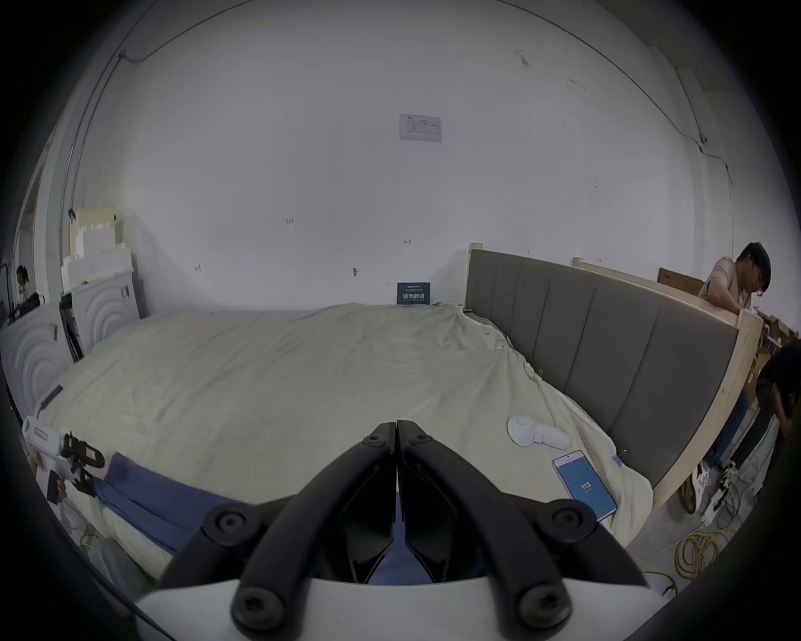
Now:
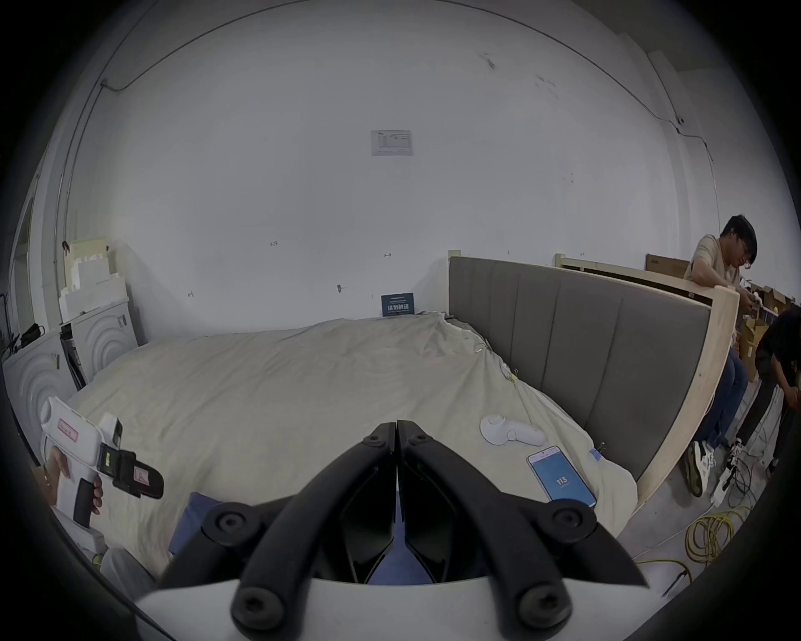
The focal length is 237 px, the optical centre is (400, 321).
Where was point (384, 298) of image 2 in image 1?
[400, 286]
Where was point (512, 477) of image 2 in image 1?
[533, 480]
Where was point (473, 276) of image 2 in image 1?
[498, 271]
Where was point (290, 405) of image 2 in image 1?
[303, 392]
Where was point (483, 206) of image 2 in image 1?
[508, 202]
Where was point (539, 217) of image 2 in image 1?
[561, 219]
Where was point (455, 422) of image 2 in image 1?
[481, 421]
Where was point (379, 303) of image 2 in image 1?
[395, 290]
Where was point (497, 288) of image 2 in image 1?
[524, 286]
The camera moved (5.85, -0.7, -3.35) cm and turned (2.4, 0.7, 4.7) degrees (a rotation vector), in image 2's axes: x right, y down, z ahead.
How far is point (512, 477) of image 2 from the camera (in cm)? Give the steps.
Match in image 1: (533, 480)
Lens distortion: too large to triangulate
Estimated depth ≈ 31.8 cm
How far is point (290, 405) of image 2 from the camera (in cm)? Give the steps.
Match in image 1: (303, 392)
Lens distortion: too large to triangulate
Estimated depth ≈ 54.1 cm
